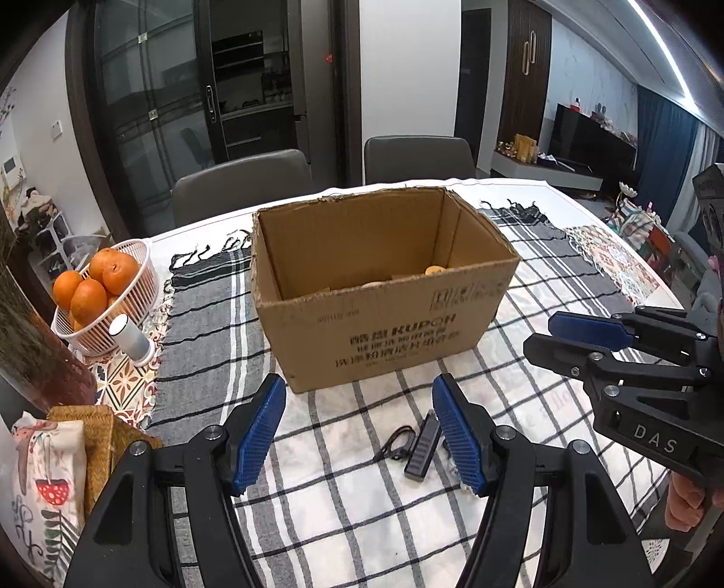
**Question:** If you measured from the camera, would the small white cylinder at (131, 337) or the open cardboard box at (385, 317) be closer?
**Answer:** I'd say the open cardboard box.

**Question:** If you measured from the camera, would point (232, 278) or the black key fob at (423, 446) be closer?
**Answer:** I'd say the black key fob at (423, 446).

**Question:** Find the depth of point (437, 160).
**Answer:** It's about 72.6 centimetres away.

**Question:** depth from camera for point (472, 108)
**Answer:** I'd say 223.4 centimetres.

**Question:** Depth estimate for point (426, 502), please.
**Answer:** Estimated at 21.1 centimetres.

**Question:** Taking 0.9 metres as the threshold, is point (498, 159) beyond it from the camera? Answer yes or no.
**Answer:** yes

